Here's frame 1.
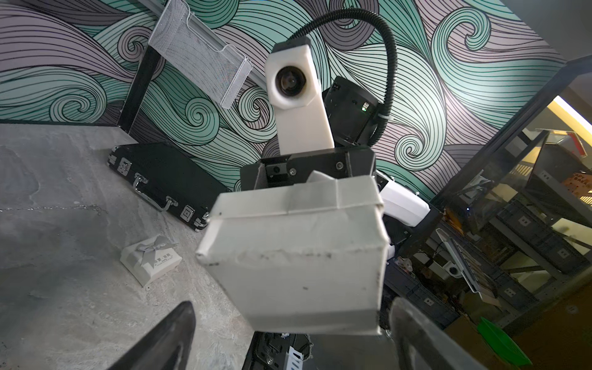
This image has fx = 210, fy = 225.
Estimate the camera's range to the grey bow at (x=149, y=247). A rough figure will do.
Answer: About 40 cm.
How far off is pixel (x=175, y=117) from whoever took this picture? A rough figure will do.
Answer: About 74 cm.
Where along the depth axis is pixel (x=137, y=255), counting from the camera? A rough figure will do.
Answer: About 38 cm.
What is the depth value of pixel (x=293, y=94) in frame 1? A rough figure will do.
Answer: About 15 cm.
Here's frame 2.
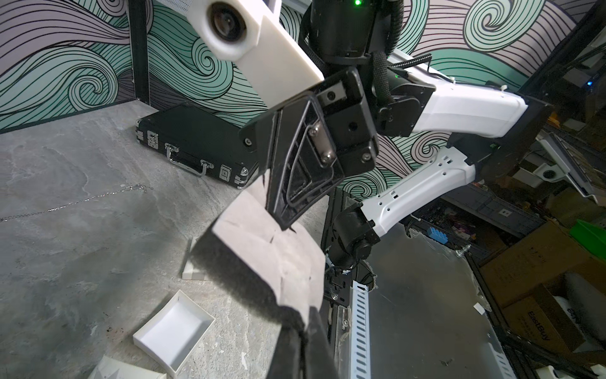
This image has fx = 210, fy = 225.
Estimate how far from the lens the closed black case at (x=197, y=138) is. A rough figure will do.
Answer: About 55 cm.
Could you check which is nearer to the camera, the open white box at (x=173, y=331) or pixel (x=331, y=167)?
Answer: Pixel (x=331, y=167).
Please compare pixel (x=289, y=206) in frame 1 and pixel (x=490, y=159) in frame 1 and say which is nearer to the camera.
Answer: Pixel (x=289, y=206) in frame 1.
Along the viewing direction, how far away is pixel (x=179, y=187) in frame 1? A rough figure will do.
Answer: About 56 cm.
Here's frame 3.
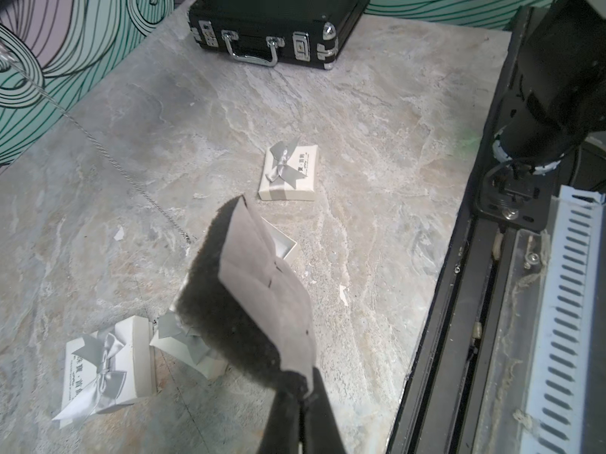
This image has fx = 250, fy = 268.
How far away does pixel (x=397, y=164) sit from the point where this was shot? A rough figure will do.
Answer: About 35 cm.
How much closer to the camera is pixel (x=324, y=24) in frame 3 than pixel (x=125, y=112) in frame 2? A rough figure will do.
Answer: 22 cm.
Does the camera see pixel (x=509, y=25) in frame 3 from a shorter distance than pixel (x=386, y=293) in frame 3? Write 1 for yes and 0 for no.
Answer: 0
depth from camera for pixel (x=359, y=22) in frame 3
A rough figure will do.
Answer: About 49 cm.
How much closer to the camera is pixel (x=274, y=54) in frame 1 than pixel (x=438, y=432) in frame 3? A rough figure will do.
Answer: 8 cm.
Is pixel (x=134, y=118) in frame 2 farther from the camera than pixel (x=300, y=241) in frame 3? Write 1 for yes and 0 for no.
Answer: 1
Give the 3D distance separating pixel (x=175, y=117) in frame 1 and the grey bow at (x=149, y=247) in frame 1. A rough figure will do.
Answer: About 51 cm.
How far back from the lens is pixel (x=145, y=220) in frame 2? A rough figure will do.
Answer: About 41 cm.
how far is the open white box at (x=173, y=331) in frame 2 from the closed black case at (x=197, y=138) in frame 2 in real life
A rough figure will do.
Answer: About 41 cm.
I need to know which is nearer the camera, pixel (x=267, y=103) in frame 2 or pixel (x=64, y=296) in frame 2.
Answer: Pixel (x=267, y=103) in frame 2.
